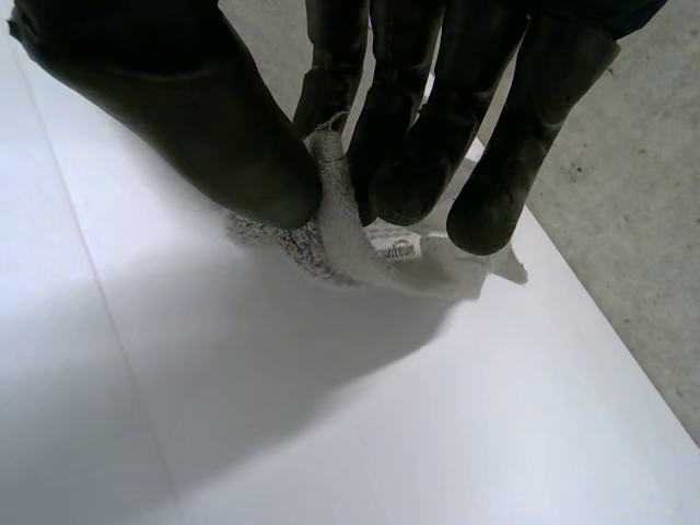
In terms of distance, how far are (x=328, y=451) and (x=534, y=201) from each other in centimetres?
46.2

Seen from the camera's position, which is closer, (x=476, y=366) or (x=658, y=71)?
(x=476, y=366)

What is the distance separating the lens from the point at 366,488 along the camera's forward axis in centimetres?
24.6

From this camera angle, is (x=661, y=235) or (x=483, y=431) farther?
(x=661, y=235)

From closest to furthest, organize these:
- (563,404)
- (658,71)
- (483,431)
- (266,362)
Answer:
(266,362) < (483,431) < (563,404) < (658,71)

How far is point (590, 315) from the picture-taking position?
509 mm

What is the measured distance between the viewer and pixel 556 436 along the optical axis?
0.36 meters

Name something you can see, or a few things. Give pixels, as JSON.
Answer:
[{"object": "small sewn label", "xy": [396, 249]}]

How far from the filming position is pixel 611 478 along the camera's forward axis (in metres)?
0.38

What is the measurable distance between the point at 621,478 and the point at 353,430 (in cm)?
29.0

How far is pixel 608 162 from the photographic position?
20.32 inches

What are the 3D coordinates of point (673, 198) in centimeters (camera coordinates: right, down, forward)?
(36.8, -6.8, 48.0)

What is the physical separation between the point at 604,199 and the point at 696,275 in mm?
127

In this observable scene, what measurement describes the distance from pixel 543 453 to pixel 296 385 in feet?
0.73

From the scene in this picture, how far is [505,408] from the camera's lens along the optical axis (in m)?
0.34

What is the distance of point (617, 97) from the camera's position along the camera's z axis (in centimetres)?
50.2

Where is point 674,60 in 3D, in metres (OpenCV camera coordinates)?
(0.358, -0.216, 0.465)

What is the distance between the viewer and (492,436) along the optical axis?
0.32m
